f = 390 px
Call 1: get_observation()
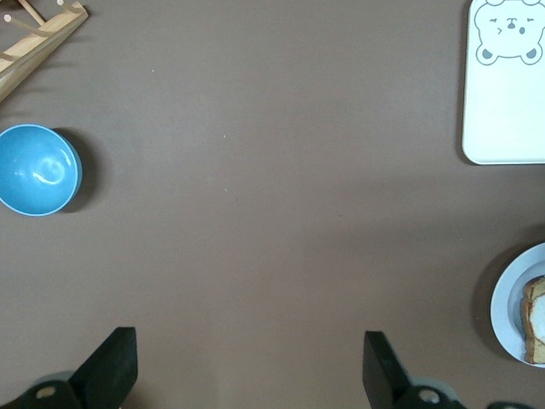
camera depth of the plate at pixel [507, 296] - 24.4 inches
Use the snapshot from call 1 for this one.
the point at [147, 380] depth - 26.3 inches
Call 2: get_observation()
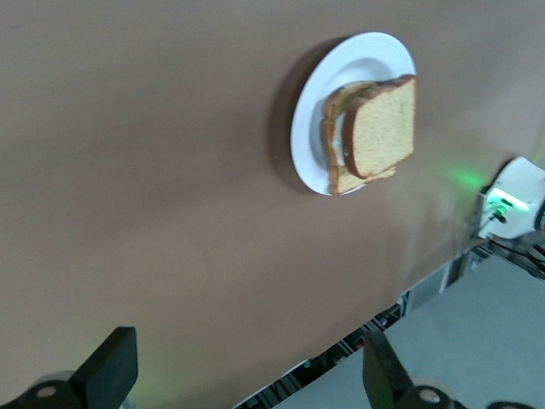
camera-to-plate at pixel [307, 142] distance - 19.1 inches
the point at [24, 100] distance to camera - 12.8 inches
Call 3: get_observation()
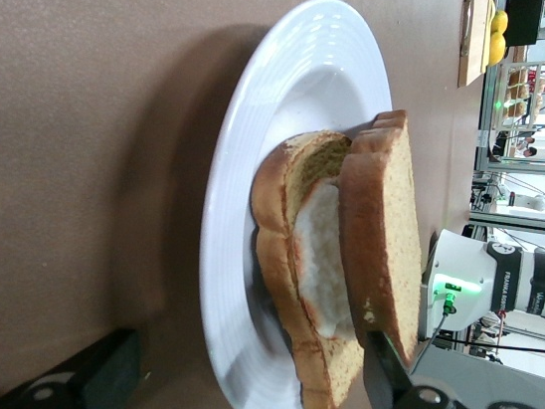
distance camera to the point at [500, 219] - 52.2 inches
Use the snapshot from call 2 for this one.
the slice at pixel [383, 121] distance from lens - 19.1 inches
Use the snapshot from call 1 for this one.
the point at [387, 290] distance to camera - 25.5 inches
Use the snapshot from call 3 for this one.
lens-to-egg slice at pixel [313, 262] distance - 7.4 inches
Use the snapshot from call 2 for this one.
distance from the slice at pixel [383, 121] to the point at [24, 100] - 15.2 inches
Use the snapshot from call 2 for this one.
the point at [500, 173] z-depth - 35.2 inches
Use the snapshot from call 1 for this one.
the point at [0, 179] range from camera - 22.8 inches
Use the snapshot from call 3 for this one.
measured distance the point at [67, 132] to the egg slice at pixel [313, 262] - 4.7 inches
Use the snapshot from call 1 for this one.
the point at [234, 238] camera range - 25.0 inches
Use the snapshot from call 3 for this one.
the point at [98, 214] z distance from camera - 5.0 inches
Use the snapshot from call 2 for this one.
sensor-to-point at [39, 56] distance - 12.5 inches
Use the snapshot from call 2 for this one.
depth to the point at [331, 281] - 27.9 inches
